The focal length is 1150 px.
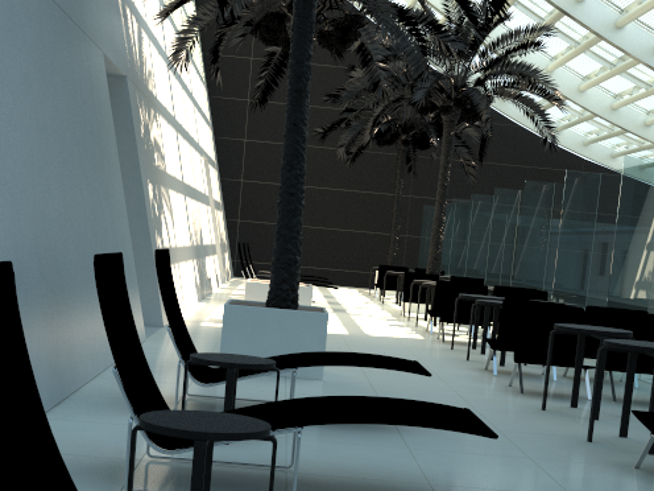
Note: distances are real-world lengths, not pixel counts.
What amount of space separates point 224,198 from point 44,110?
26770 mm

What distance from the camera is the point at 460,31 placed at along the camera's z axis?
943 inches

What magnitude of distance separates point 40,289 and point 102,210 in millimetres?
3439

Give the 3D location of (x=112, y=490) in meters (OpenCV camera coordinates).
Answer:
(-1.06, 1.21, 5.59)

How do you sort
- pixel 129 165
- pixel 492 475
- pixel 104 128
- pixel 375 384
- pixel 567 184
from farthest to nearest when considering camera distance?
1. pixel 567 184
2. pixel 129 165
3. pixel 104 128
4. pixel 375 384
5. pixel 492 475

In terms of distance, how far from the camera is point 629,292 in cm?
1386

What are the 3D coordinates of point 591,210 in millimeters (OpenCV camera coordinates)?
(3802, -484, 16707)

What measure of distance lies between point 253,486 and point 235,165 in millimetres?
30387

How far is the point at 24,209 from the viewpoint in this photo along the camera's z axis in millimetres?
8002

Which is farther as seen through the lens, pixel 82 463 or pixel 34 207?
pixel 34 207

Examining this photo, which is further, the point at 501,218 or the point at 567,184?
the point at 501,218

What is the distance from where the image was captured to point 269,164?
118 feet

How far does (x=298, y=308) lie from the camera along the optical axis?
11706 mm

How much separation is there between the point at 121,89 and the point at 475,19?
16.1 ft

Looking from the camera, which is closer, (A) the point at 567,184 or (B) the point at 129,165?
(B) the point at 129,165

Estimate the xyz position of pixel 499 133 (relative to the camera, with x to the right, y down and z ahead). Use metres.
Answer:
(5.34, -3.40, 36.33)

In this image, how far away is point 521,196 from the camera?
2225cm

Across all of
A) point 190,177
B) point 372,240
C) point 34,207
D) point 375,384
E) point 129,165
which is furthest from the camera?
point 372,240

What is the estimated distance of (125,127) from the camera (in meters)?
15.2

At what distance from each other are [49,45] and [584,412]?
18.6ft

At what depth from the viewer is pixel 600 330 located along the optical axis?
9.88m

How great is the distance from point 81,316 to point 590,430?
165 inches

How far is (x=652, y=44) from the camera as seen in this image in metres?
23.7
